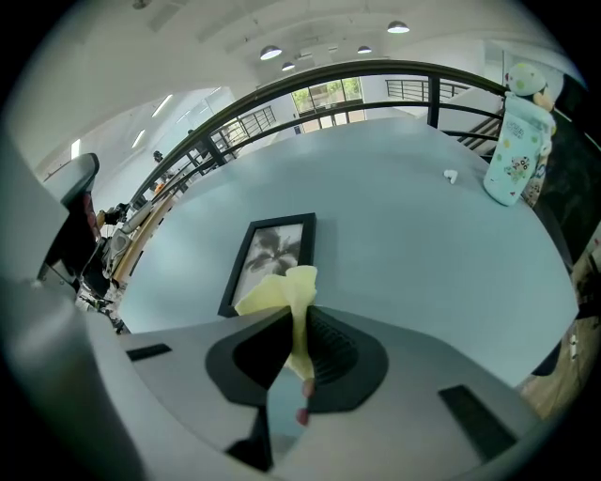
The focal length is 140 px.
depth from camera for the cloth @ (286,299)
Give it in centimetres. -> Maybe 10.8 centimeters.
Determine whether the point at (392,269) is positioned farther from the camera than the point at (261,213). -> No.
I'd like to know which is nearer the camera: the point at (401,161) or the point at (380,271). -> It looks like the point at (380,271) is nearer.
